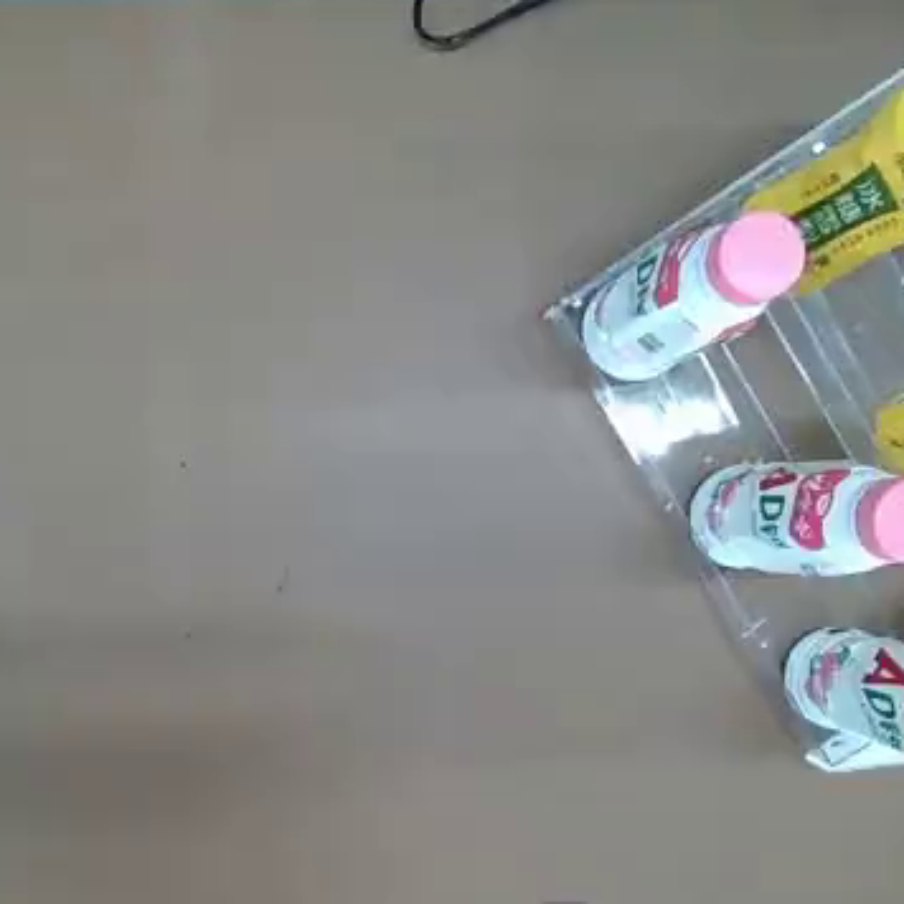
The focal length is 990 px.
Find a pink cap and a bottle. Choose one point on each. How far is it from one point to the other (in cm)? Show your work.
Pink cap: at (755, 260), depth ≈ 43.7 cm
Bottle: at (694, 293), depth ≈ 46.7 cm
Difference in the image plane ≈ 1.8 cm
Depth difference = 46.7 - 43.7 = 3.0 cm
Distance = √(difference in the image plane² + depth difference²) = √(1.8² + 3.0²) = 3.5 cm
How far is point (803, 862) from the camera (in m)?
0.660
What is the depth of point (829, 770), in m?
0.652
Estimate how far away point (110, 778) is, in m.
0.656
